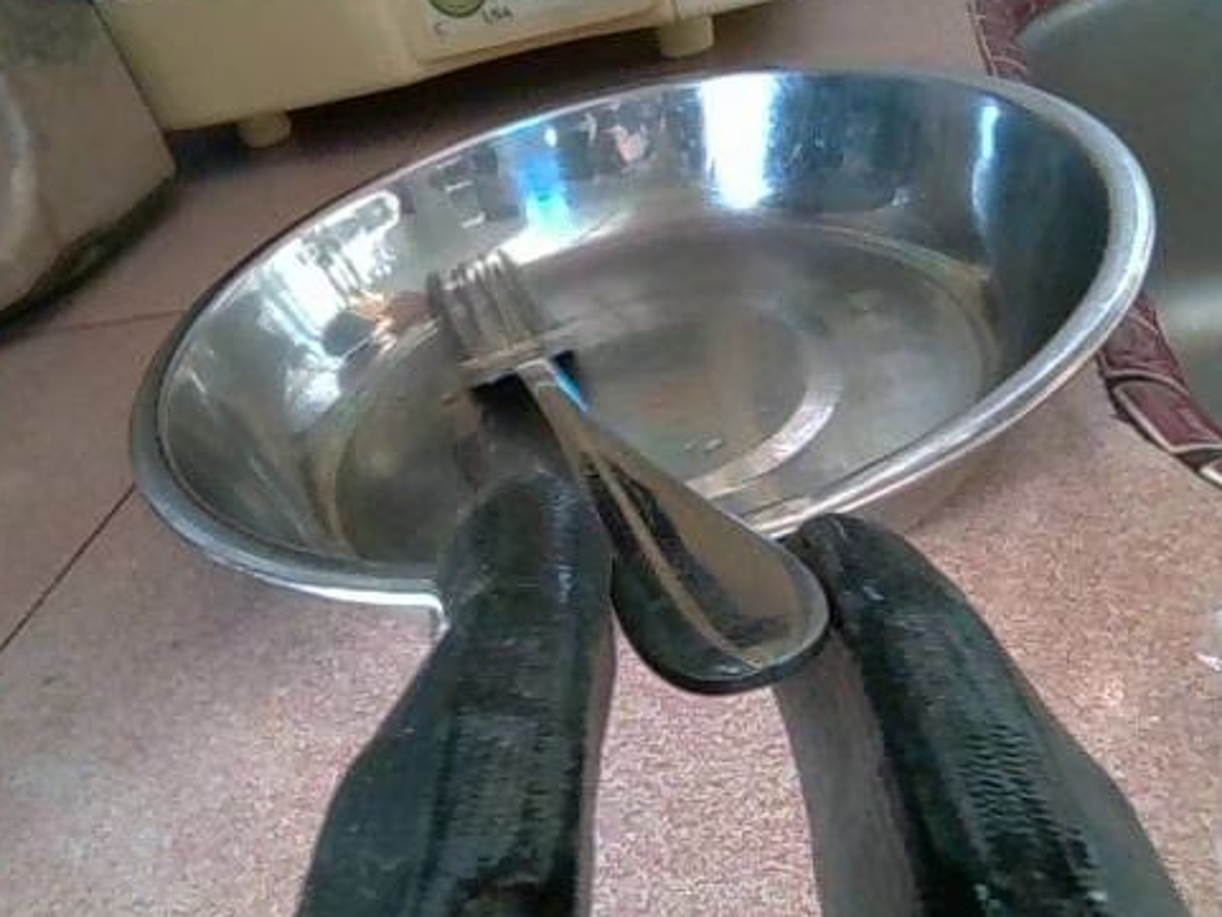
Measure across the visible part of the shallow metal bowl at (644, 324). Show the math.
Physical size ~ 16.1 cm
Edges: (134, 412), (1149, 239)
Size in pixels = sqrt((1149 - 134)**2 + (412 - 239)**2) = 1030 px
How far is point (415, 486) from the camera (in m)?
0.192
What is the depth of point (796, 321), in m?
0.203
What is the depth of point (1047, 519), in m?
0.149
